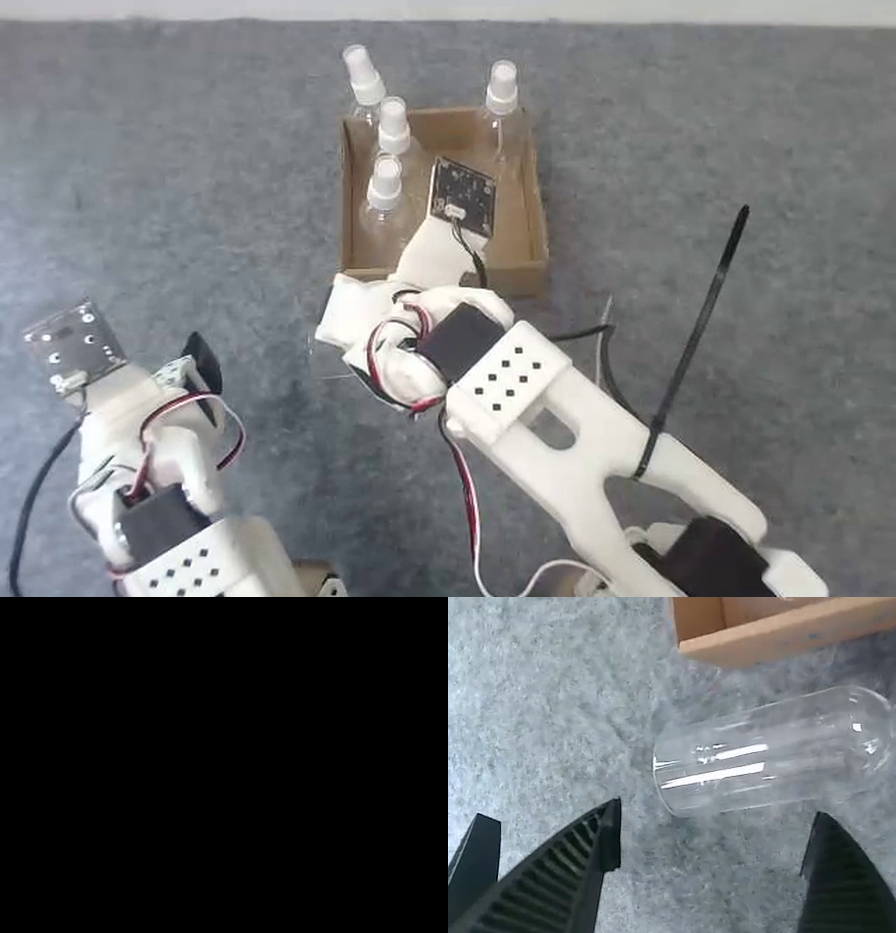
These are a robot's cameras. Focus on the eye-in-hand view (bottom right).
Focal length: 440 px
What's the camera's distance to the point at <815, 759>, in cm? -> about 20.6 centimetres
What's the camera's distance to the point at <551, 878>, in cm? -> about 10.1 centimetres
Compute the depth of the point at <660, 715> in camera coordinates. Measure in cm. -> about 25.1 centimetres
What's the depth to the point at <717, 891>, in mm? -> about 247 millimetres
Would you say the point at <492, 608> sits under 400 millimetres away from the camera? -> yes
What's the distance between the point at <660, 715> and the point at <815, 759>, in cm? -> about 8.8 centimetres
